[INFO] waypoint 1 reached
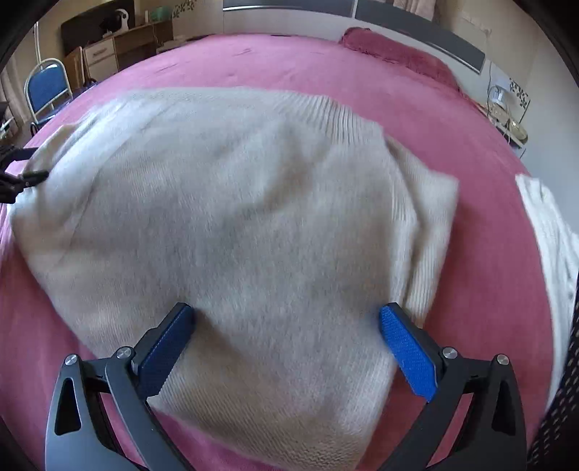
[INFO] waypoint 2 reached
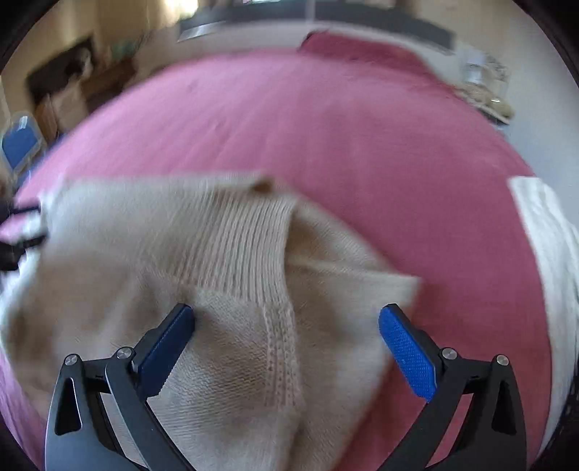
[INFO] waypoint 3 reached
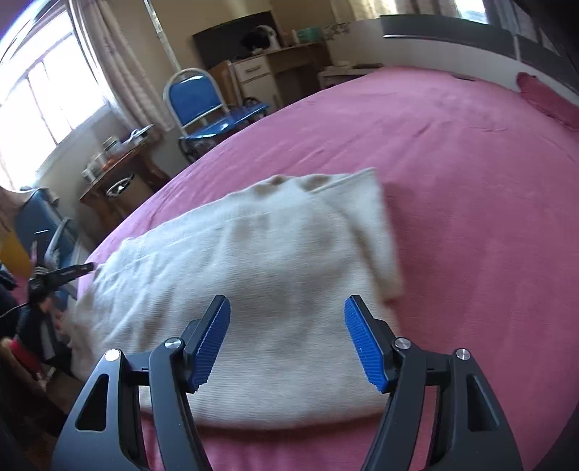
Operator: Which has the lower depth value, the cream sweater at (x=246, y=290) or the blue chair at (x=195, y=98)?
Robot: The cream sweater is in front.
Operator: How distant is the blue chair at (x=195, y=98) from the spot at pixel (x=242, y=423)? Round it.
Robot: It's about 56 inches.
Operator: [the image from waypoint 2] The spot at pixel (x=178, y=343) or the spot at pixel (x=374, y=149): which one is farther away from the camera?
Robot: The spot at pixel (x=374, y=149), by depth.
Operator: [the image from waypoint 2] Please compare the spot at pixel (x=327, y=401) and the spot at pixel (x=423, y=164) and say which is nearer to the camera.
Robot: The spot at pixel (x=327, y=401) is nearer the lens.
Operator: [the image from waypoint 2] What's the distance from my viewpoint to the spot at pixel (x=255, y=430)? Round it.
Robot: 3 inches or so.
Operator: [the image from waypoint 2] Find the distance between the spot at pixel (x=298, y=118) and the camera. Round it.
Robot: 11 inches.
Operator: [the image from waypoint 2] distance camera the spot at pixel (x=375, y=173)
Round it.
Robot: About 8 inches.
